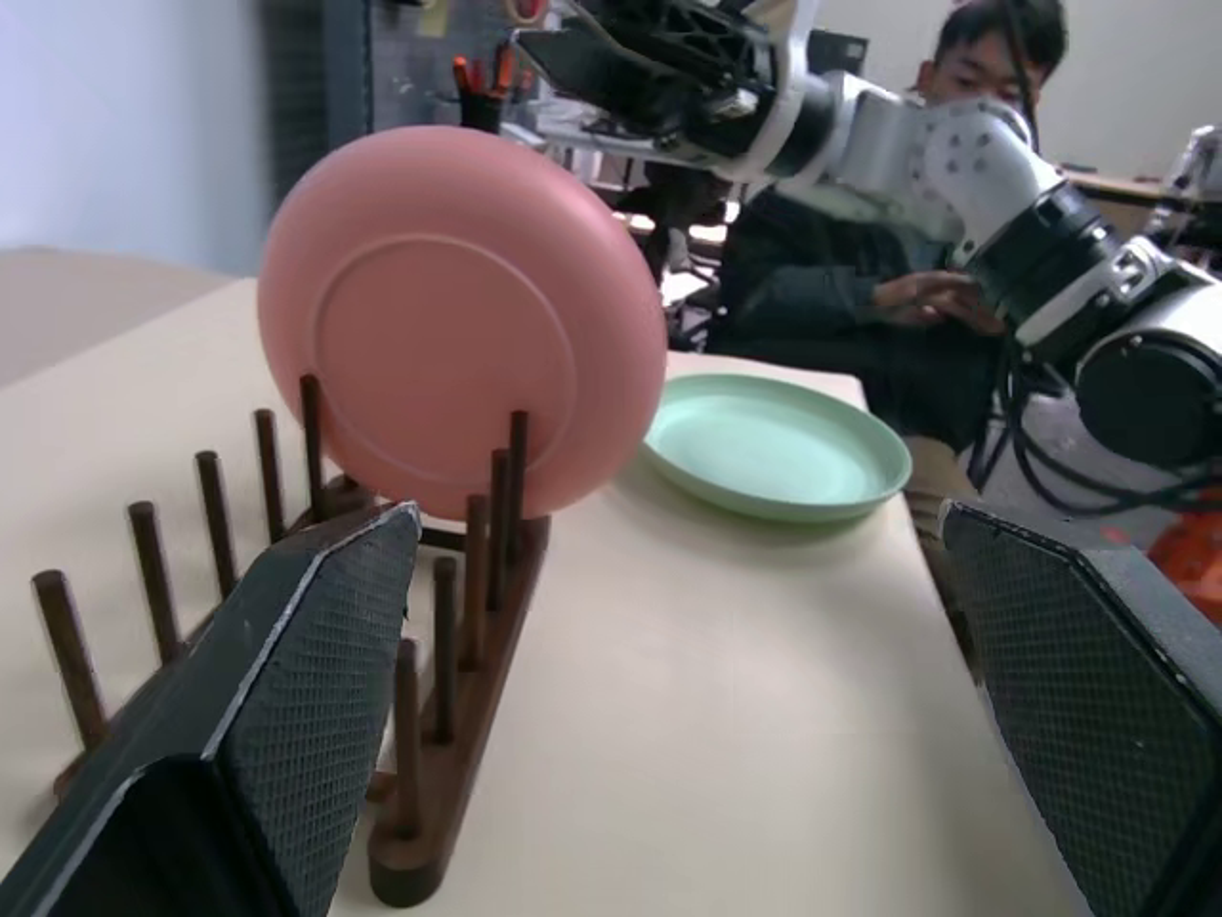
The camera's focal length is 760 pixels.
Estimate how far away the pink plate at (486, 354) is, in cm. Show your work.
True span: about 17.6 cm
Edge pixels: (328, 156), (593, 487)
Apparent span = sqrt((593 - 328)^2 + (487 - 156)^2) = 424 px
Depth = focal length * true span / apparent span = 760 * 17.6 / 424 = 31.5 cm
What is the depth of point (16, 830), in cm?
23.6
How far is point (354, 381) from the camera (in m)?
0.321
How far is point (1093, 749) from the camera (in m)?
0.071
